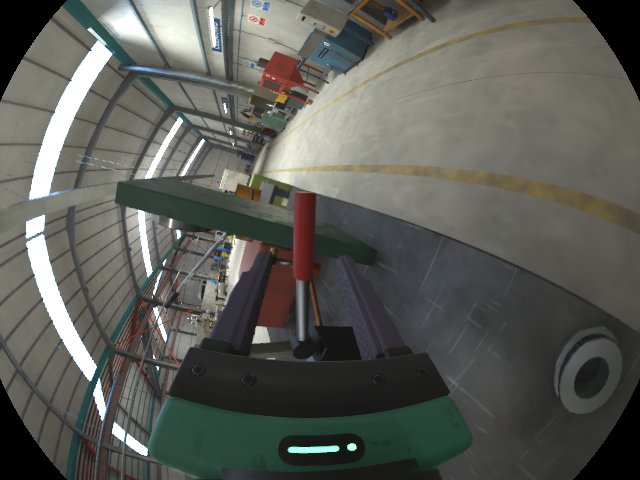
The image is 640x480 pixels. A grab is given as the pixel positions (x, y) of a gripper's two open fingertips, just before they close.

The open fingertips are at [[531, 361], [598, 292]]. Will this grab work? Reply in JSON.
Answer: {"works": false, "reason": "slips"}

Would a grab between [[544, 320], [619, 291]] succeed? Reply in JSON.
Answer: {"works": false, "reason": "misses"}

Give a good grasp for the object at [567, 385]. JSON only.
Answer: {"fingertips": [[547, 394], [620, 328]]}

